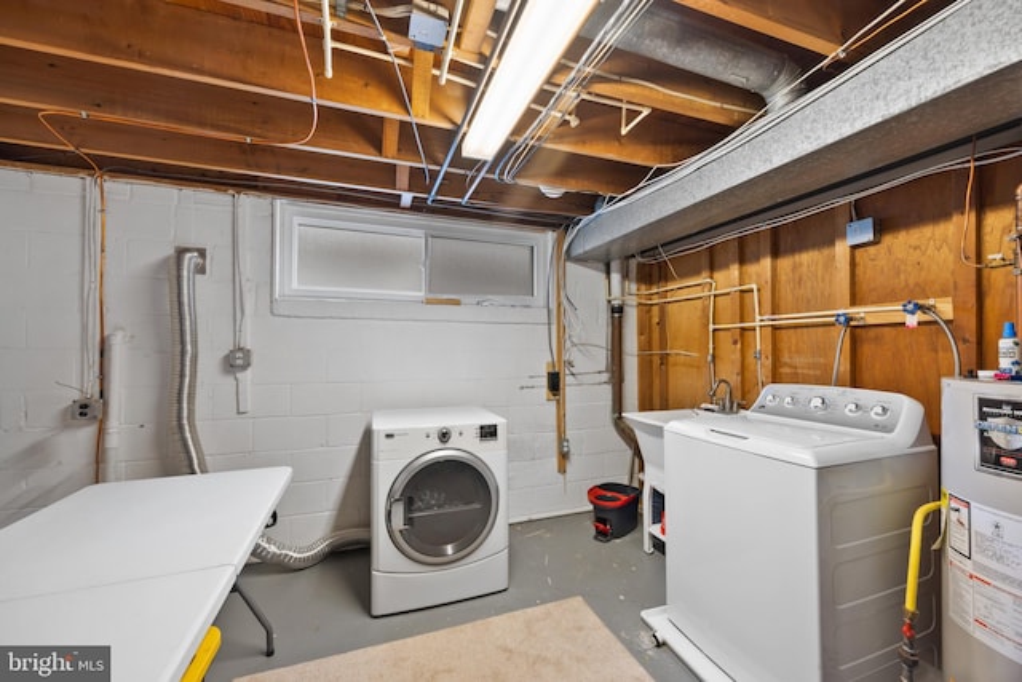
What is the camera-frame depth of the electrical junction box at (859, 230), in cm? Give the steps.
Opposite edges: (845, 232), (878, 232)
Physical size across the line of sight ≈ 15.4 cm
Apparent size = 878 - 845 = 33 px
Focal length ≈ 410 px
Depth = focal length × physical size / apparent size = 410 × 15.4 / 33 = 191.3 cm
